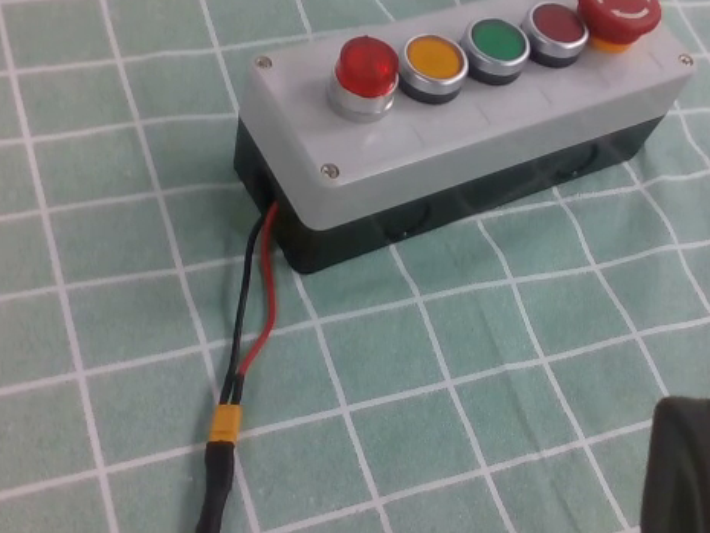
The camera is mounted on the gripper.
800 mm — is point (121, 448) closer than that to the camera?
yes
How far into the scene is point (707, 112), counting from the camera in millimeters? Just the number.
509
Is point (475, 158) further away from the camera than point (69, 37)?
no
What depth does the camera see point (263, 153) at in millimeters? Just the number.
386
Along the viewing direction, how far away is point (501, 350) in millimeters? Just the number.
400
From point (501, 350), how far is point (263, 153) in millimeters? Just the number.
132
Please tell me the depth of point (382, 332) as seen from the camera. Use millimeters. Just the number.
392
